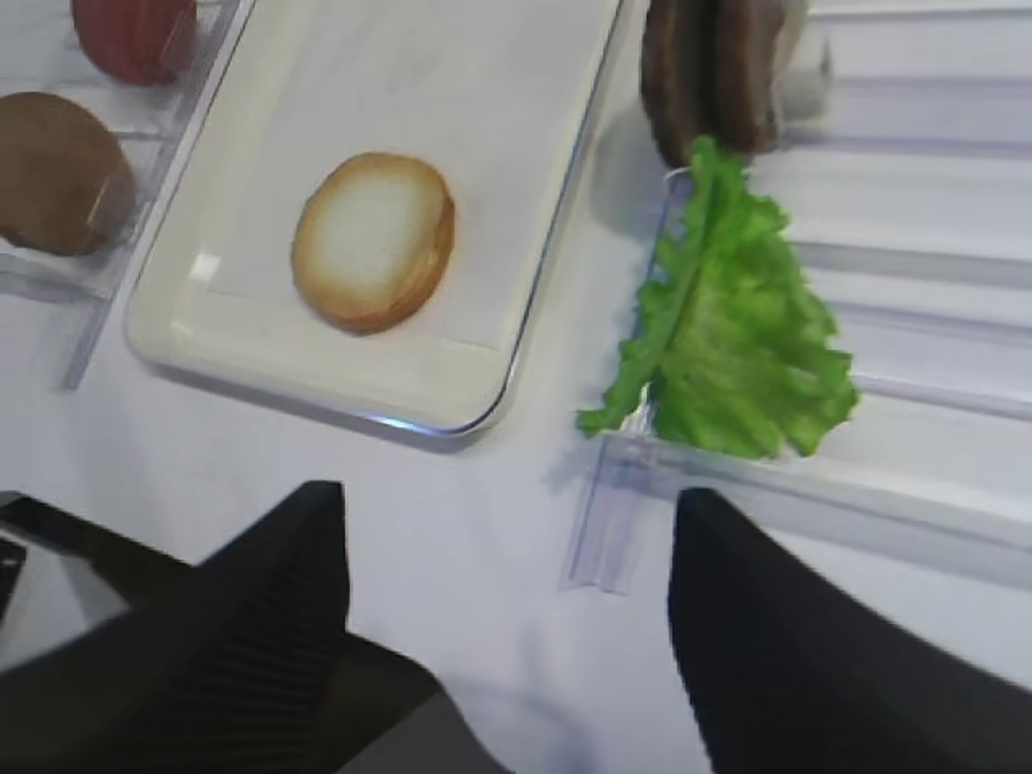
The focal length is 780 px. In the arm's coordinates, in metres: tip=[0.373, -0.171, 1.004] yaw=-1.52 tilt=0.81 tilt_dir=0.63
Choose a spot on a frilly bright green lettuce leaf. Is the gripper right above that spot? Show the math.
Frilly bright green lettuce leaf: pixel (734, 323)
Where the gripper would land: (786, 559)
Error right in the image ~ 0.004 m
Error up in the image ~ 0.073 m
Image right, in the arm's axes = (cos(yaw), sin(yaw)) = (cos(-1.52), sin(-1.52)) = (0.051, -0.999)
Image up, in the arm's axes = (-sin(yaw), cos(yaw)) = (0.999, 0.051)
Move = error right * image right + error up * image up = 0.004 * (0.051, -0.999) + 0.073 * (0.999, 0.051) = (0.073, 0.000) m
Target = tip + move = (0.373, -0.171) + (0.073, 0.000) = (0.446, -0.171) m
Distance to move = sqrt(0.073**2 + 0.000**2) = 0.073 m
Lined up (within 0.02 m)? 0.073 >= 0.02, so no
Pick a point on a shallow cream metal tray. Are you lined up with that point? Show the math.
Shallow cream metal tray: pixel (244, 363)
Where the gripper would land: (786, 559)
Error right in the image ~ -0.276 m
Error up in the image ~ 0.107 m
Image right, in the arm's axes = (cos(yaw), sin(yaw)) = (cos(-1.52), sin(-1.52)) = (0.051, -0.999)
Image up, in the arm's axes = (-sin(yaw), cos(yaw)) = (0.999, 0.051)
Move = error right * image right + error up * image up = -0.276 * (0.051, -0.999) + 0.107 * (0.999, 0.051) = (0.093, 0.281) m
Target = tip + move = (0.373, -0.171) + (0.093, 0.281) = (0.466, 0.110) m
Distance to move = sqrt(0.093**2 + 0.281**2) = 0.296 m
Lined up (within 0.02 m)? 0.296 >= 0.02, so no
